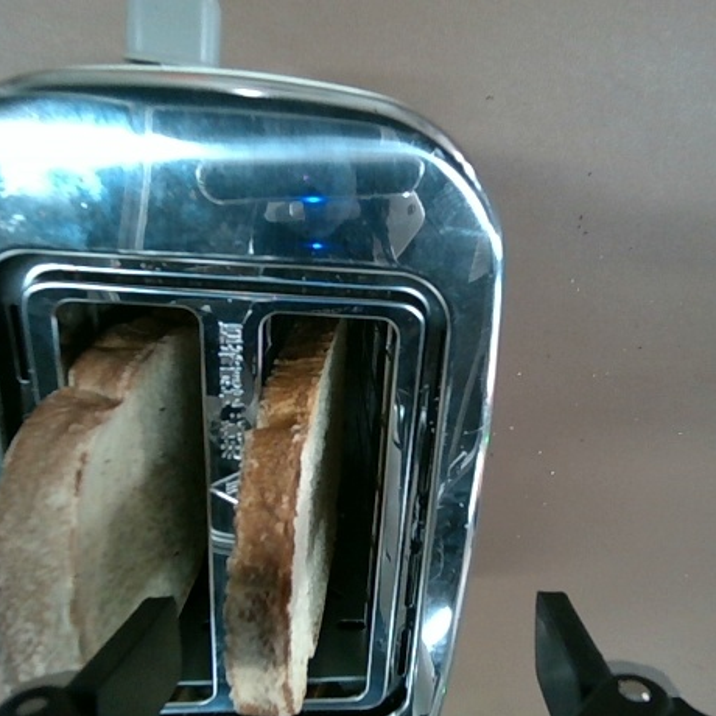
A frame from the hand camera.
Input: Is the toaster near (249, 203) located at a straight-line distance of at most 2 inches from the gripper's fingertips?
Output: no
Input: If the thinner-looking slice near (288, 486) were slid to the toaster near (249, 203), which way would it move in the image, down or up?
Output: up
Input: Looking at the picture, is the thinner-looking slice near (288, 486) to the right or to the left of the fingertips?
Output: left
